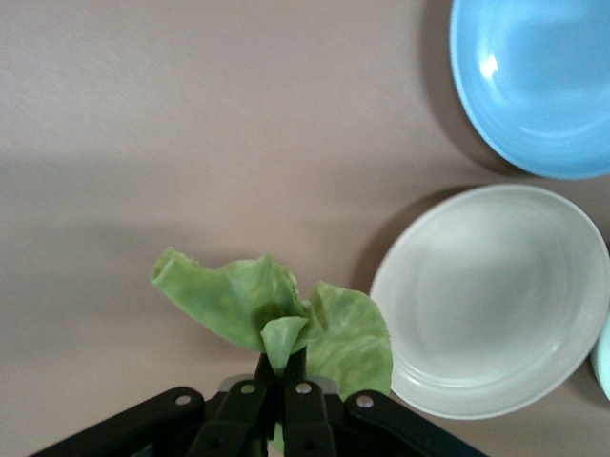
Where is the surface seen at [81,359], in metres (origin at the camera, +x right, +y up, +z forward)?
(-0.176, -0.099, 0.285)

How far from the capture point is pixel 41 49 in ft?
0.75

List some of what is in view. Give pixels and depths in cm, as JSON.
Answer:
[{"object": "lettuce", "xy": [276, 324], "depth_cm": 13.3}]

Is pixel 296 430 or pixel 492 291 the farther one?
pixel 492 291

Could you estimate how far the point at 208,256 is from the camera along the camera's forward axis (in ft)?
0.90

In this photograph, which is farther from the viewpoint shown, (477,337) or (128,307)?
(477,337)

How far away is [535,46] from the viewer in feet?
0.83

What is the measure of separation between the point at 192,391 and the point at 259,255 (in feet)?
0.55

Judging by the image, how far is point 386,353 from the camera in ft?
0.49

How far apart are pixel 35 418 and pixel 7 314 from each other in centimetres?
9.2

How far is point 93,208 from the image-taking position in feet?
0.84

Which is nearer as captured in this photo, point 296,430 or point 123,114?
point 296,430

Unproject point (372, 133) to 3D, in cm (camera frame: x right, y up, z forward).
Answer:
(4.6, 7.0, 26.3)

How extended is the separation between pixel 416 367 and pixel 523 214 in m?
0.15

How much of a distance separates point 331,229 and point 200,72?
0.460ft

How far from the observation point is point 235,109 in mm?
249

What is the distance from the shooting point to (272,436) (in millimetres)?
126

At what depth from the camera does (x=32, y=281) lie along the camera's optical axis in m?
0.27
